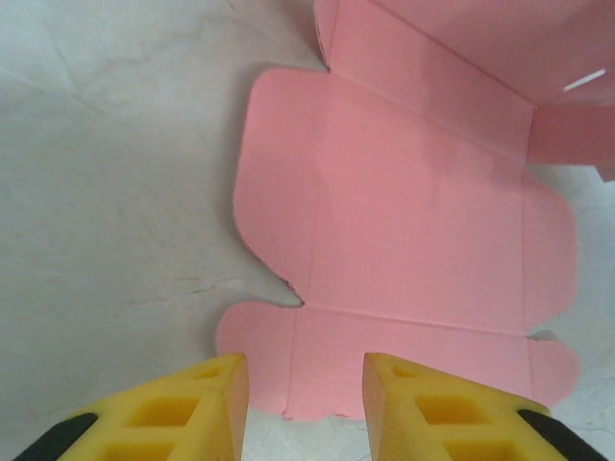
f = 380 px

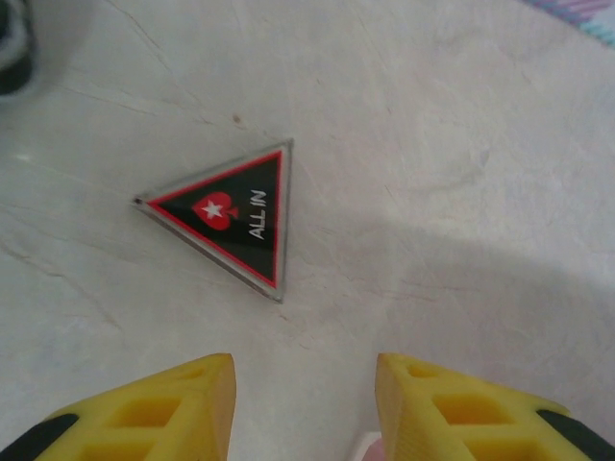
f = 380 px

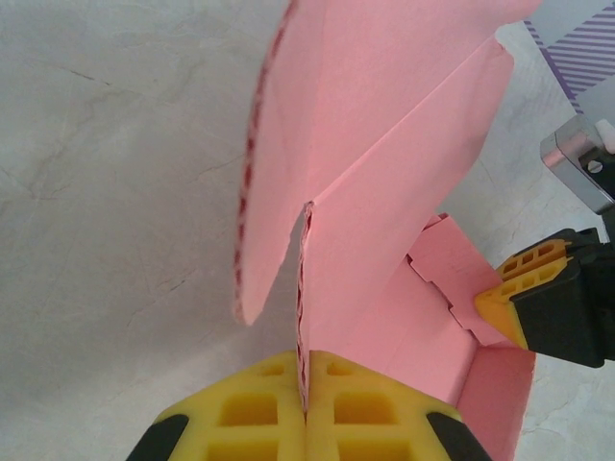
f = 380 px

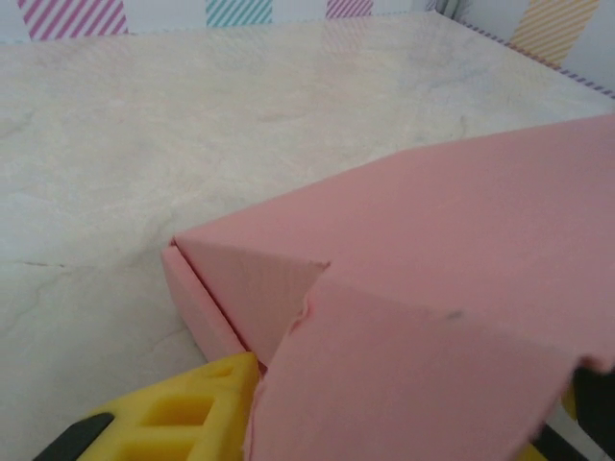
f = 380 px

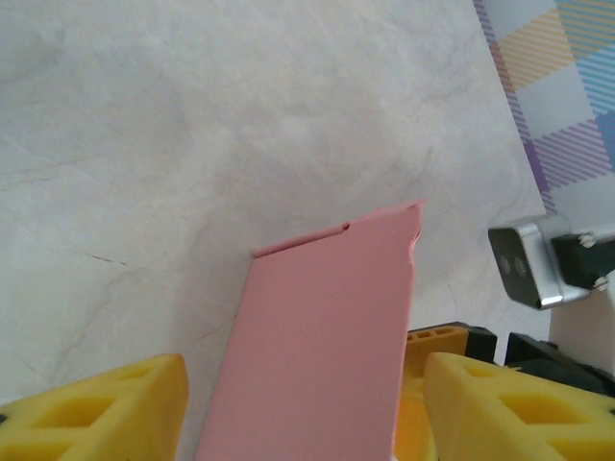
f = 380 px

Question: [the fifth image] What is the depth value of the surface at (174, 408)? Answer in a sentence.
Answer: It's roughly 0.086 m from the lens.

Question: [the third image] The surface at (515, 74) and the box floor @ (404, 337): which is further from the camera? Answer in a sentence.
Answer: The surface at (515, 74) is the more distant one.

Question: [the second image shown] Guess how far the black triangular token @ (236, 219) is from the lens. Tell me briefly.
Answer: Close to 0.148 m.

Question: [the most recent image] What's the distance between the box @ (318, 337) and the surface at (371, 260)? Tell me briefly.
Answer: Close to 0.042 m.

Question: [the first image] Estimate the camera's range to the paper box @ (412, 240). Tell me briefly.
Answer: About 0.176 m from the camera.

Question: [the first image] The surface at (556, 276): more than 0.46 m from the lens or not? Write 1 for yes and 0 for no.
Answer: 0

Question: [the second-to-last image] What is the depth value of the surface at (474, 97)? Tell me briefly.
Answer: Looks like 0.385 m.

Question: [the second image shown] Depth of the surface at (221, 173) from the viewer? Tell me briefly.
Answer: Roughly 0.149 m from the viewpoint.

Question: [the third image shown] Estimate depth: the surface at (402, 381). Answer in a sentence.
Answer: That's 0.222 m.

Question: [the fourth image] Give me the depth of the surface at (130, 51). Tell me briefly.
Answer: Somewhere near 0.341 m.

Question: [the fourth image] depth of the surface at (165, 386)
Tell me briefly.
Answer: Estimated at 0.073 m.

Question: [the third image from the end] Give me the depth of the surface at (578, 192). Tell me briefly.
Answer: 0.179 m.

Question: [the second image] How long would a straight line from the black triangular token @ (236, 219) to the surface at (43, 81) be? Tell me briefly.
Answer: ~0.088 m

